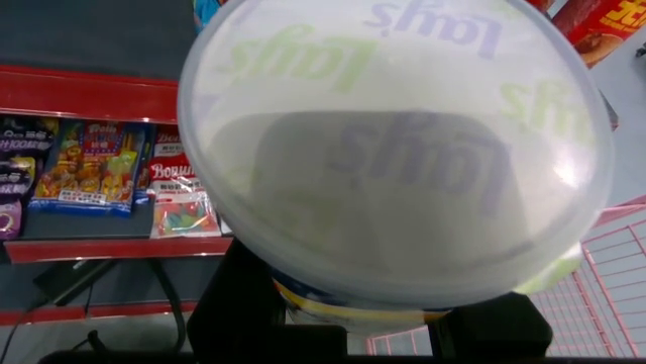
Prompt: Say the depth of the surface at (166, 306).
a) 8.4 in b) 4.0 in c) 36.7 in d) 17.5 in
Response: c) 36.7 in

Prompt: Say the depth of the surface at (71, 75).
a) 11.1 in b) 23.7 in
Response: a) 11.1 in

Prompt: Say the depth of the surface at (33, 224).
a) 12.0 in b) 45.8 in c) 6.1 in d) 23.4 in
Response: d) 23.4 in

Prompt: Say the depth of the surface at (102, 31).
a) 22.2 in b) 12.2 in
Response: b) 12.2 in

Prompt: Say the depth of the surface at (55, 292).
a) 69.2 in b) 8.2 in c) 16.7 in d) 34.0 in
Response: d) 34.0 in

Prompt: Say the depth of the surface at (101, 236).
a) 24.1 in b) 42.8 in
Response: a) 24.1 in

